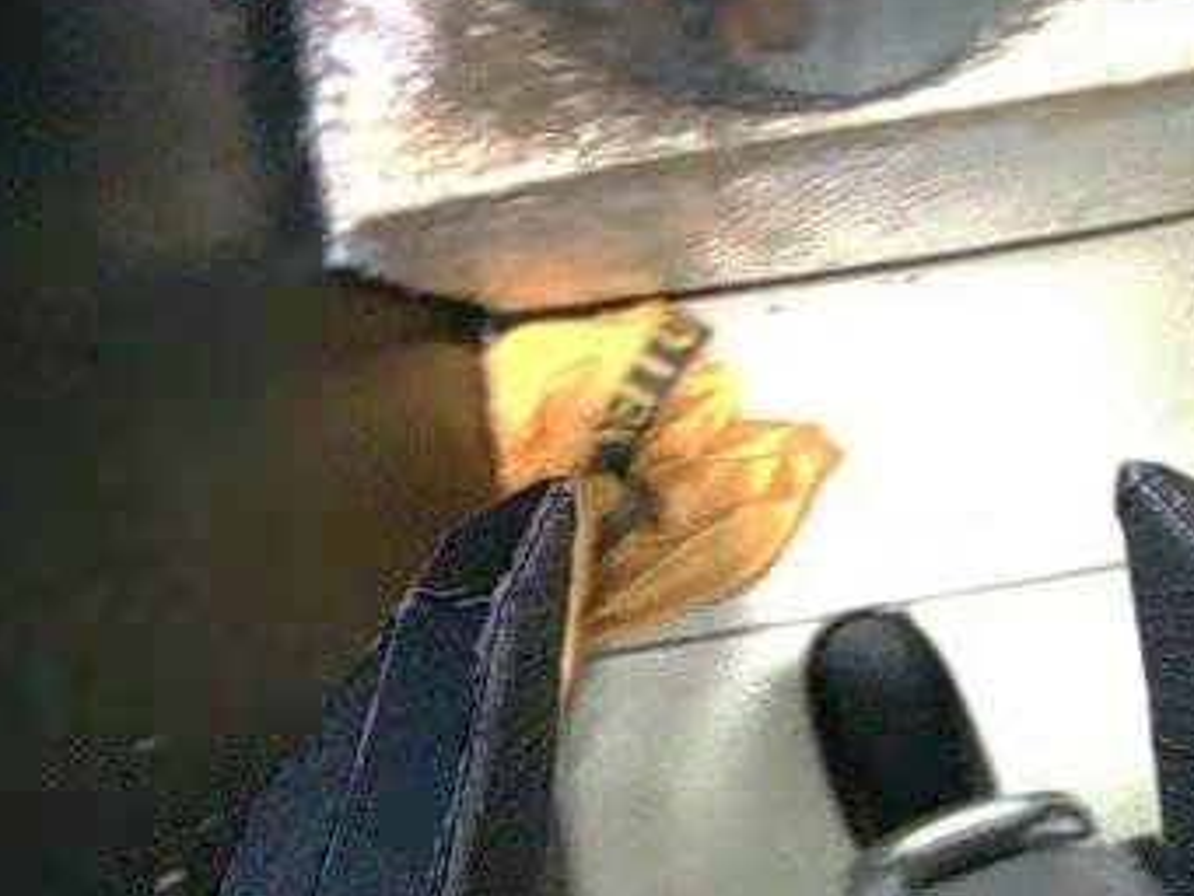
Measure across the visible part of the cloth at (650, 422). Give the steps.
Real size ~ 13.9 cm
Edges: (603, 315), (728, 597)
Size in pixels = sqrt((728 - 603)**2 + (597 - 315)**2) = 308 px
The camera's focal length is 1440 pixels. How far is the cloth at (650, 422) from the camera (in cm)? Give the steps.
Depth = focal length * real size / size in pixels = 1440 * 13.9 / 308 = 65.0 cm
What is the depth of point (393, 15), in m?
0.42
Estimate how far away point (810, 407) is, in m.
0.67
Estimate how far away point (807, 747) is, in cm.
64.9
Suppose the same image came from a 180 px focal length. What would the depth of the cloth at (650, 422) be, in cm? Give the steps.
Depth = focal length * real size / size in pixels = 180 * 13.9 / 308 = 8.1 cm
